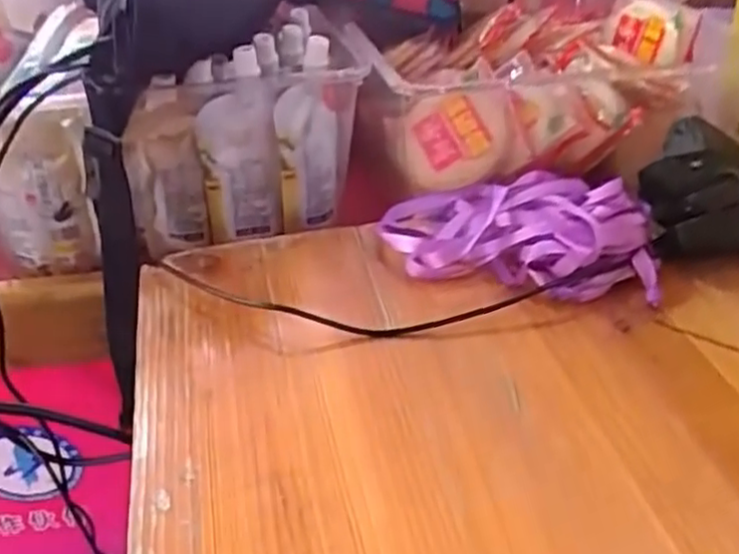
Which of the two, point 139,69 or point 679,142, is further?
point 679,142

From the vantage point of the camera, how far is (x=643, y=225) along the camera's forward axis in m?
0.461

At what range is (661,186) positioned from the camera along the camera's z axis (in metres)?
0.533

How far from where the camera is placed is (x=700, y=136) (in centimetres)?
50.8

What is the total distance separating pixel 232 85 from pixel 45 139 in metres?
0.127

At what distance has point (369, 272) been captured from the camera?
47.0 centimetres

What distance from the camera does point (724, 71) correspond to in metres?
0.580

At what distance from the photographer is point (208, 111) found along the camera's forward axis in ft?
1.668

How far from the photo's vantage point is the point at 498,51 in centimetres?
69.7

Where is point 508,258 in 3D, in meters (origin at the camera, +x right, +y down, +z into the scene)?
(0.089, -0.012, 0.460)

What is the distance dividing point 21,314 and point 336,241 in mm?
220

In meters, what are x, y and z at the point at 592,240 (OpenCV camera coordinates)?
(0.132, -0.022, 0.424)

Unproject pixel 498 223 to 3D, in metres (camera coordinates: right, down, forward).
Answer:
(0.087, -0.036, 0.481)

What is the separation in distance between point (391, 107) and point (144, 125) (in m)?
0.200

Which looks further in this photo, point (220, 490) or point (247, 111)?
point (247, 111)

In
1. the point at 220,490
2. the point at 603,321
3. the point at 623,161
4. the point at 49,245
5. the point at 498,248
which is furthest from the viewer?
the point at 623,161

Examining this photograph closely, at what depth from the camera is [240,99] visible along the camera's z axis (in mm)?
510

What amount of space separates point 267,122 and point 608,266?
270mm

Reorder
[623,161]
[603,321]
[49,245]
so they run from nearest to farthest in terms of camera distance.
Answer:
[603,321] < [49,245] < [623,161]

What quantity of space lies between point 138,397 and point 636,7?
0.550m

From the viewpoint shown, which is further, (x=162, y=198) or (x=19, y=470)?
(x=19, y=470)

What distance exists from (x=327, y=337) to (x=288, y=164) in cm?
17.1

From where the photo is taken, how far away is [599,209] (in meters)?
0.457
